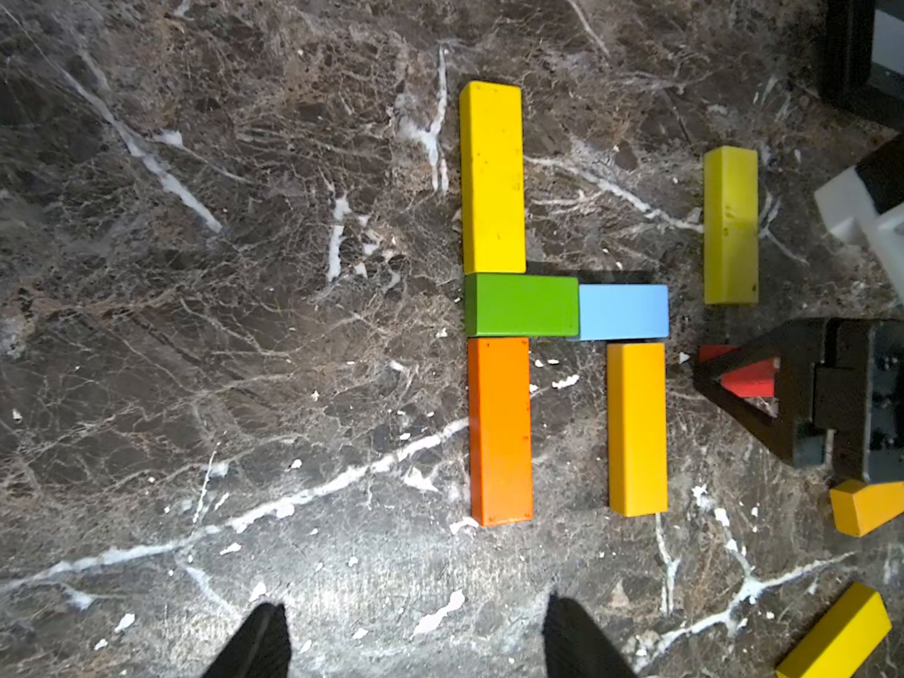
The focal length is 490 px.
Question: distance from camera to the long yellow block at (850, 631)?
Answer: The depth is 324 mm.

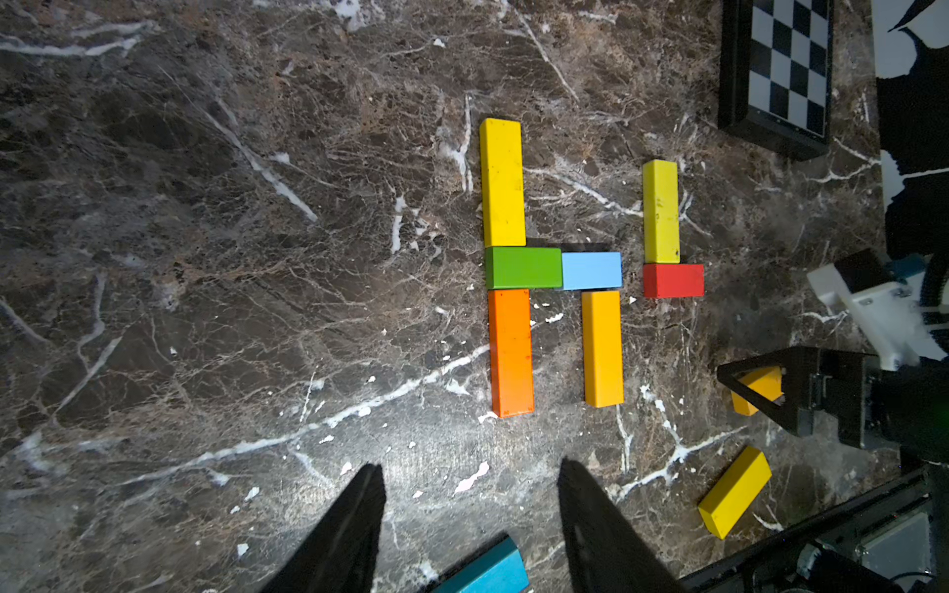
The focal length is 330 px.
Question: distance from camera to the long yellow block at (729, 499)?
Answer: The depth is 325 mm.

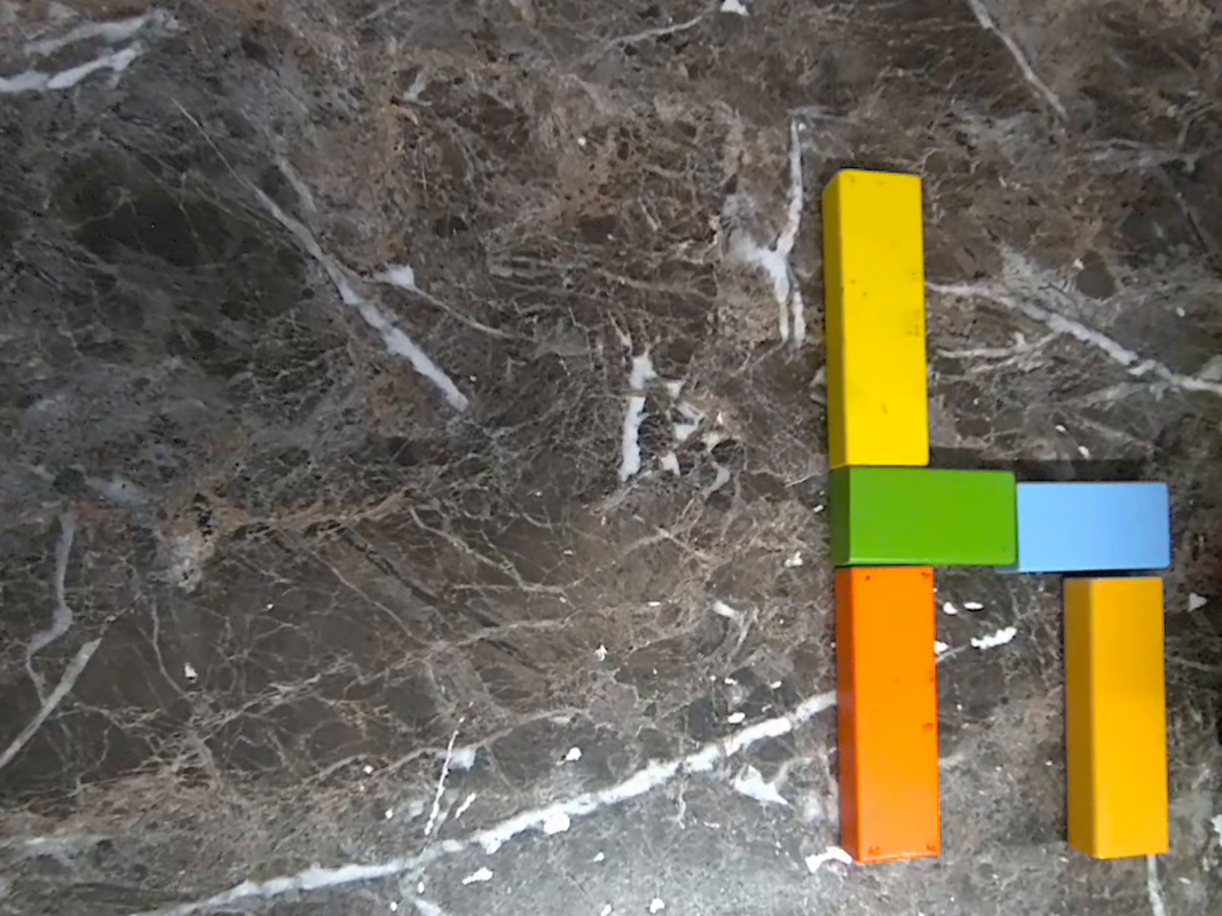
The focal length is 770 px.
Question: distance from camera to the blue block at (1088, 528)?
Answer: The depth is 265 mm.

